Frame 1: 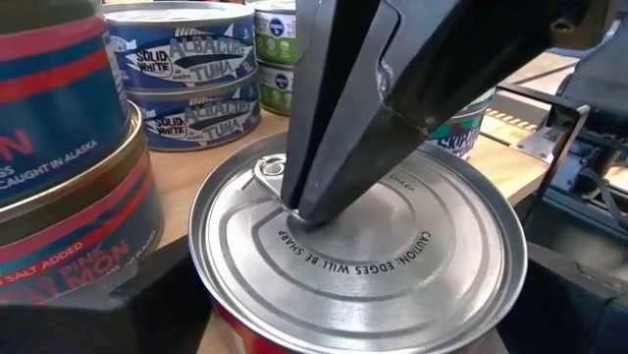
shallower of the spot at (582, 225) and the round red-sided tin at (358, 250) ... round red-sided tin at (358, 250)
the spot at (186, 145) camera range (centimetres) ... 16.6
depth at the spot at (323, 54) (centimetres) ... 7.3
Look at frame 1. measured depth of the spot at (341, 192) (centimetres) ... 7.5
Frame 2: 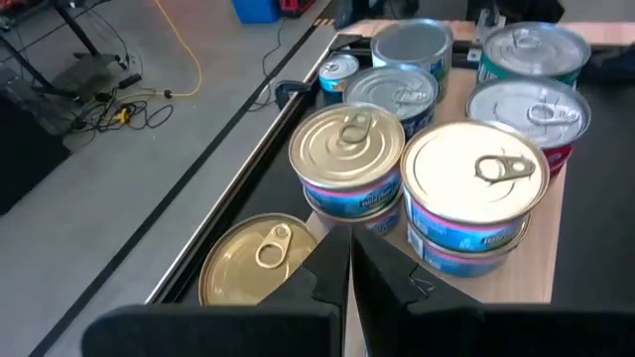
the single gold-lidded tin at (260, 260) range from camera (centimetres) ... 22.1
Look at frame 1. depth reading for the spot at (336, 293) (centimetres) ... 6.8
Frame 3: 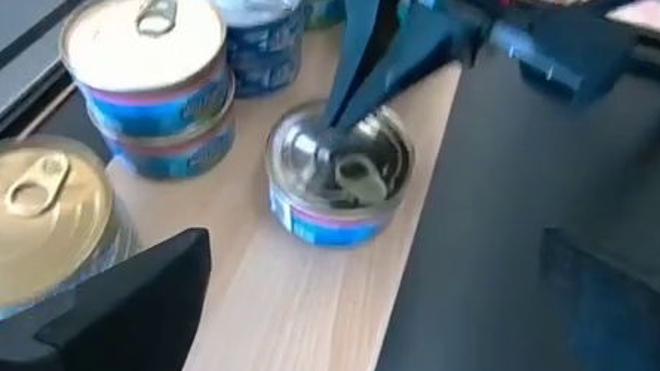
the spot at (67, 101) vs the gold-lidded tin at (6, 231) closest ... gold-lidded tin at (6, 231)
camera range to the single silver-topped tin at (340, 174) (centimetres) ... 26.3
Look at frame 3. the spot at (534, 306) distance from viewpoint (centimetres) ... 42.3
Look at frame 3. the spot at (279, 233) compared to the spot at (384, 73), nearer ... spot at (384, 73)
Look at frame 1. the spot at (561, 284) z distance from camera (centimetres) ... 6.8
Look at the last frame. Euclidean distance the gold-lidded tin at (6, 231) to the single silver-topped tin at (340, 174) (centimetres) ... 15.8
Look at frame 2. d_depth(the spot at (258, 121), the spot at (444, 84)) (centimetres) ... 170.1
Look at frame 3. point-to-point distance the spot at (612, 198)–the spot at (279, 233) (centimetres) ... 38.4
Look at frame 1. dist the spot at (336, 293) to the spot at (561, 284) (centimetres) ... 4.9
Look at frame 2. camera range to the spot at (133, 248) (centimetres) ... 162.0
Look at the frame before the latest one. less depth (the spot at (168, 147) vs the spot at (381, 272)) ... spot at (381, 272)
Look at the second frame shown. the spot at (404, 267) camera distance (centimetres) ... 7.3
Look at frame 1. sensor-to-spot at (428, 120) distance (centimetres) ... 7.0
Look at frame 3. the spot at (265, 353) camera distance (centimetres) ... 24.8
